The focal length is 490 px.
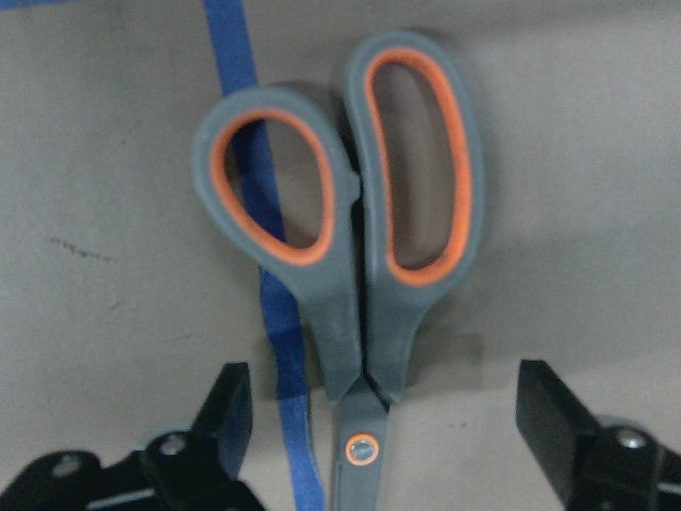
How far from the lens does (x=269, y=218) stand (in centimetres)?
14.1

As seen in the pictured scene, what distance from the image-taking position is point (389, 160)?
0.469ft

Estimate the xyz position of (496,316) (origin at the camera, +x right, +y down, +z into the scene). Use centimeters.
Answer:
(4.7, 1.9, 15.4)

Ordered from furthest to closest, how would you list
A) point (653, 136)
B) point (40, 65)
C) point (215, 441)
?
point (653, 136) > point (40, 65) > point (215, 441)

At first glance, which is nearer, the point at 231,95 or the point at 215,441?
the point at 215,441

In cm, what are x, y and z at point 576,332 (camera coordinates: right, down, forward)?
(7.4, 2.5, 15.7)

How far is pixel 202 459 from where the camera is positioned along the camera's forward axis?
0.310ft

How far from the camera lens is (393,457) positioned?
156 mm

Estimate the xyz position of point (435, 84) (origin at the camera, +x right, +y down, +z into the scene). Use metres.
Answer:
(0.025, -0.048, 0.138)

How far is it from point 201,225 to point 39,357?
0.06 m

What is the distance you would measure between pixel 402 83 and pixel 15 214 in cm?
11.2

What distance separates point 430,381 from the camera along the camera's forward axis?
154mm

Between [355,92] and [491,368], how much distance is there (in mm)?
94

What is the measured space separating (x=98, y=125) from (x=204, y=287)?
52mm

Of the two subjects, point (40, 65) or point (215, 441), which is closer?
point (215, 441)

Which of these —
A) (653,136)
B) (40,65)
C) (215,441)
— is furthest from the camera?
(653,136)

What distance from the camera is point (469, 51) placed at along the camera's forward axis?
0.464 feet

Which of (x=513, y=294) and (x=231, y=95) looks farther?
(x=513, y=294)

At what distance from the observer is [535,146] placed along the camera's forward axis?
14.7 centimetres

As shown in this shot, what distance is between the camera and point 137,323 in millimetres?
141

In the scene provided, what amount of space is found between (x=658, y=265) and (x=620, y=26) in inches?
2.95

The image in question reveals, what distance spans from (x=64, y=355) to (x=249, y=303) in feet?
0.18

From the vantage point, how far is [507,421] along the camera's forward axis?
15.9 centimetres
